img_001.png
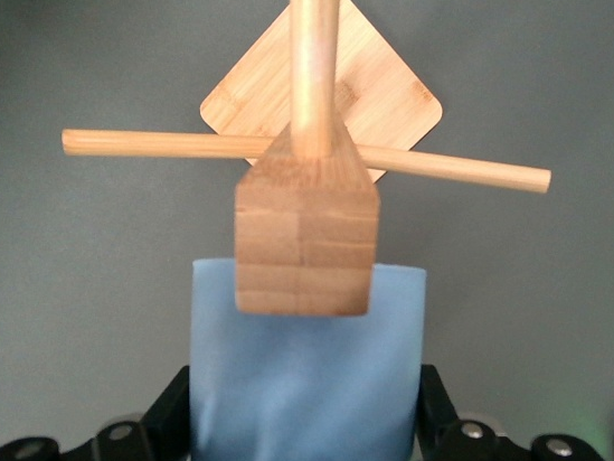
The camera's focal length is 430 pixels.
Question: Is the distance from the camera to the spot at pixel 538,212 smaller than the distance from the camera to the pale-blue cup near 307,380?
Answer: Nope.

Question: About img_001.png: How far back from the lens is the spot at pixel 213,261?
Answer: 0.124 metres.

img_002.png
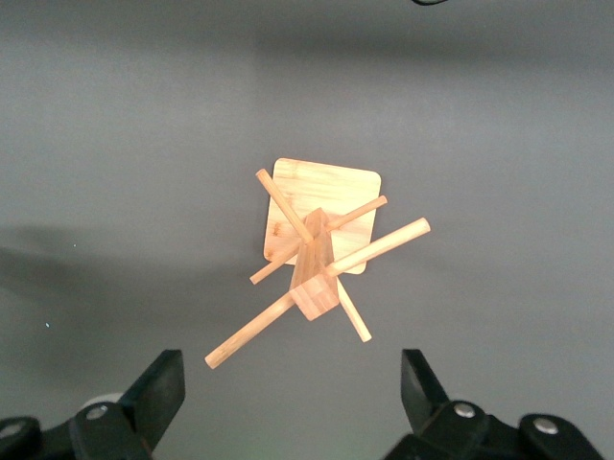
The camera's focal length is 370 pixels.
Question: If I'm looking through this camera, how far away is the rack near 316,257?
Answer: 0.290 metres.

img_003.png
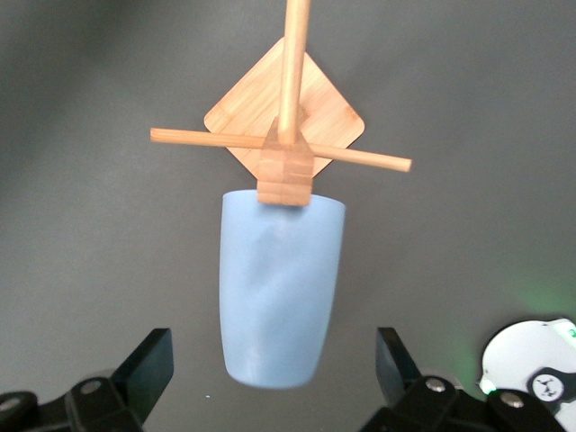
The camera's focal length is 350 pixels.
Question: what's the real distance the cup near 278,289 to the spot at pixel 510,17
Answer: 0.498 metres.

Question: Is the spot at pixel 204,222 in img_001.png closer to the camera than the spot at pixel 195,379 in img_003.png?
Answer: Yep.

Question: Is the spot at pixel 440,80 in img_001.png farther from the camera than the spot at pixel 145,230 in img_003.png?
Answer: Nope.

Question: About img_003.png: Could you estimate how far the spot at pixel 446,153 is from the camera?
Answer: 0.504 metres.

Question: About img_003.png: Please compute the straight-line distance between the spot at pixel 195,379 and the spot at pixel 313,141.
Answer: 0.460 metres.

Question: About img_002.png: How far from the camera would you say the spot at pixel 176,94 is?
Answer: 0.559 metres.

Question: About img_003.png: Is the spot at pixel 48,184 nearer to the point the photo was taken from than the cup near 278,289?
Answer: Nope.

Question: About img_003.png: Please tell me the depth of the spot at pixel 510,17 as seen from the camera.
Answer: 0.452 metres.

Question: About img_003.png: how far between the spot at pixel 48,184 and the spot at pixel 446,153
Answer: 0.587 metres.

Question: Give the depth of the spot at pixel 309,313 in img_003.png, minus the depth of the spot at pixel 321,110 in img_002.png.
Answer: -0.367 metres.

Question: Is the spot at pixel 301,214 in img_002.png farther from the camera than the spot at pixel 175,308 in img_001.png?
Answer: Yep.

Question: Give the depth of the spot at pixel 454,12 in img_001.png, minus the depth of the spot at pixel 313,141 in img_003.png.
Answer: -0.117 metres.

